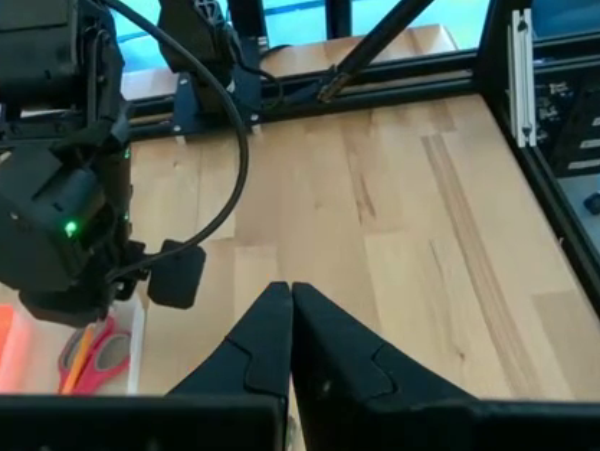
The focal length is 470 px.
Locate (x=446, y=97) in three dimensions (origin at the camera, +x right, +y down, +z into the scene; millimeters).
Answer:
(193, -171, 648)

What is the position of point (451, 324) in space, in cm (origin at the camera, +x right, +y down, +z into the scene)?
(13.8, 9.2, 44.9)

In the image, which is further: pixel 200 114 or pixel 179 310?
pixel 200 114

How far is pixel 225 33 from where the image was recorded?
1.806ft

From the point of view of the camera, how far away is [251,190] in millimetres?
573

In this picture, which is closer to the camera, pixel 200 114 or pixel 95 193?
pixel 95 193

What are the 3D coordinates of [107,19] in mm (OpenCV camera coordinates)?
(-127, -135, 292)

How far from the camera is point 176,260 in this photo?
382 millimetres

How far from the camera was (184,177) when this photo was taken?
0.596 meters

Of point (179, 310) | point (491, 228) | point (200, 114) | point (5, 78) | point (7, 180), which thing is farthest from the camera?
point (200, 114)

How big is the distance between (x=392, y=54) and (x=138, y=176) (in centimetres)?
41.1

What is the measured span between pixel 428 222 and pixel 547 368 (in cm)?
17.7

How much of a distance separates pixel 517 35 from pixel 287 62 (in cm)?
31.5

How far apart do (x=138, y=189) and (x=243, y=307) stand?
233mm

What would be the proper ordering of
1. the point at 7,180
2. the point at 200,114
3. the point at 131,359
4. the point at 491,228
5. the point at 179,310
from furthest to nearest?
1. the point at 200,114
2. the point at 491,228
3. the point at 179,310
4. the point at 131,359
5. the point at 7,180

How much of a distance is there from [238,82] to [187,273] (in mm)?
362

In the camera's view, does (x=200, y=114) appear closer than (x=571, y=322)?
No

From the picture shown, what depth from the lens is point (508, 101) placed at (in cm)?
60.9

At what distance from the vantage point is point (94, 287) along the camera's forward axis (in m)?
0.312

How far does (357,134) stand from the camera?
2.030ft

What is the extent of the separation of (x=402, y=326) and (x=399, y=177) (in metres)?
0.190

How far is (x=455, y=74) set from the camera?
0.657 metres

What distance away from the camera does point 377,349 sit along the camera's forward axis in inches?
2.91
